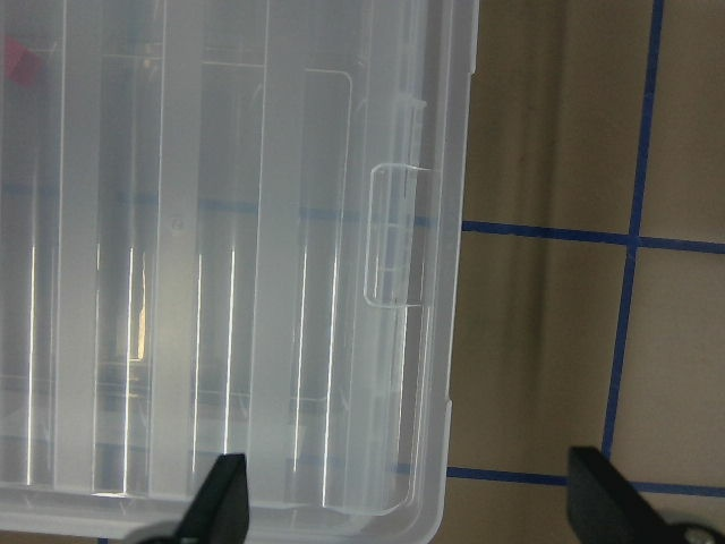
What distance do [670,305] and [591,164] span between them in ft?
0.51

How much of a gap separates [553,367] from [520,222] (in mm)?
143

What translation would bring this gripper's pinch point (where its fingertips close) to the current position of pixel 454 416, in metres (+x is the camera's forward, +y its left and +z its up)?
(0.345, -0.072, -0.083)

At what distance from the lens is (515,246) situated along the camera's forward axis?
19.49 inches

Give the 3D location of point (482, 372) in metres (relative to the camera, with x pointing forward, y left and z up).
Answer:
(0.503, -0.108, -0.100)

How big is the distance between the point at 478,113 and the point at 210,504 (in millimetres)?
440

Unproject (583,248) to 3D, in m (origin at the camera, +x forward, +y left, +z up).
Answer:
(0.496, -0.203, 0.019)

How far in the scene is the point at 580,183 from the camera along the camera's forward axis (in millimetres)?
492

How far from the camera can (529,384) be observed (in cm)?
50.4

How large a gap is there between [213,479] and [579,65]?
0.49 m

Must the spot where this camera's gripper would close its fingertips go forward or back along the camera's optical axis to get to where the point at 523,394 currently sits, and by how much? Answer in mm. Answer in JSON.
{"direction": "forward", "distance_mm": 345}

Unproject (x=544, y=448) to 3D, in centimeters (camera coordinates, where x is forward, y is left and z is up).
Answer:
(50.8, -17.0, -17.5)

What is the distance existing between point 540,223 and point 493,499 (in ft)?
0.89

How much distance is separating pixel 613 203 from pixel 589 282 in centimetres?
7.8

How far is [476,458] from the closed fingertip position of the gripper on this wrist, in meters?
0.38

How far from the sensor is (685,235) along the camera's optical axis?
0.50 meters

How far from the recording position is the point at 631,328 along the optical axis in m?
0.50

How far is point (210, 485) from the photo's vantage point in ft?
0.41

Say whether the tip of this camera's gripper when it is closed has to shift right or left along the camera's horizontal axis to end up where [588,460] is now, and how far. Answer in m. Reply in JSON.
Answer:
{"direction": "right", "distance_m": 0.046}

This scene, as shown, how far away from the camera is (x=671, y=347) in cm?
50.3

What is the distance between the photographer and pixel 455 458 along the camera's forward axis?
50.8 centimetres

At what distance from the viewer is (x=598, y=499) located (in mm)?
126
